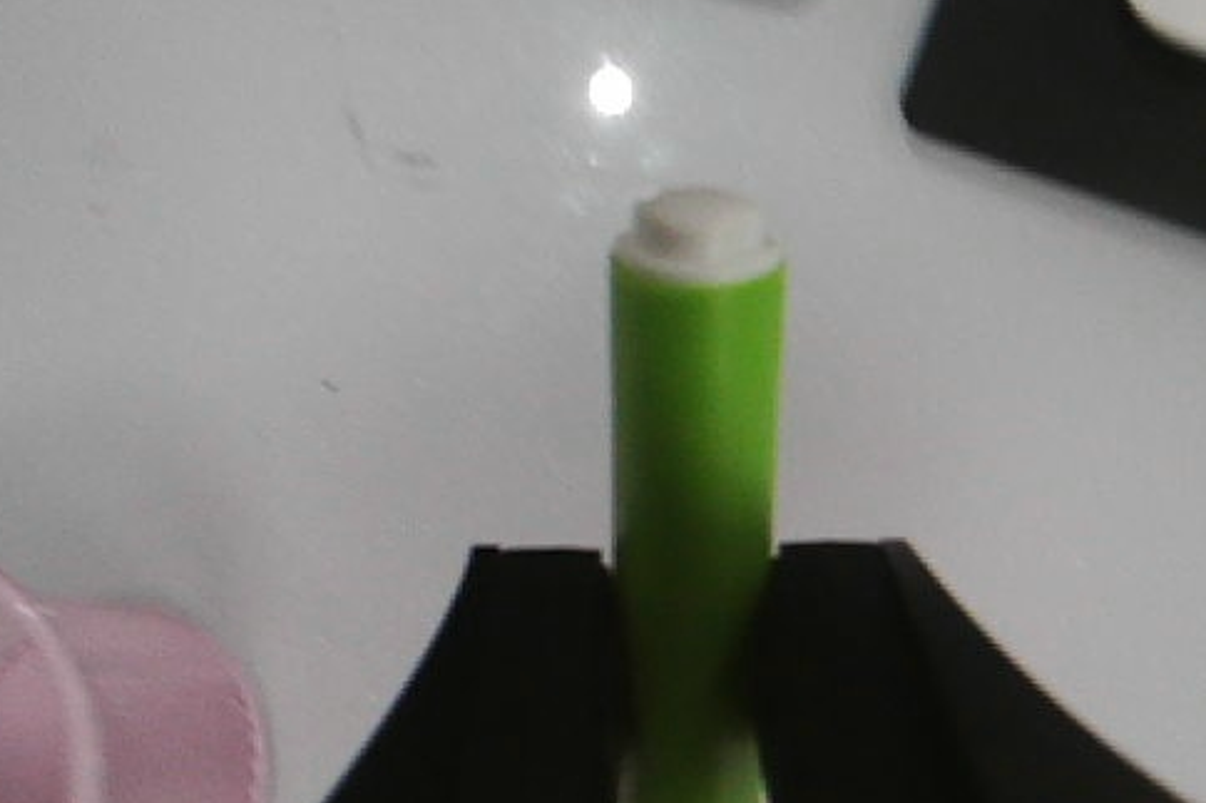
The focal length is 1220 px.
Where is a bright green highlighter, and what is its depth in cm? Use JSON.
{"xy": [697, 269], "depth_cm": 9.2}
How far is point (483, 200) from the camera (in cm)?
35.2
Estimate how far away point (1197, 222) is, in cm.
34.0
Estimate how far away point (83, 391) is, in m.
0.338
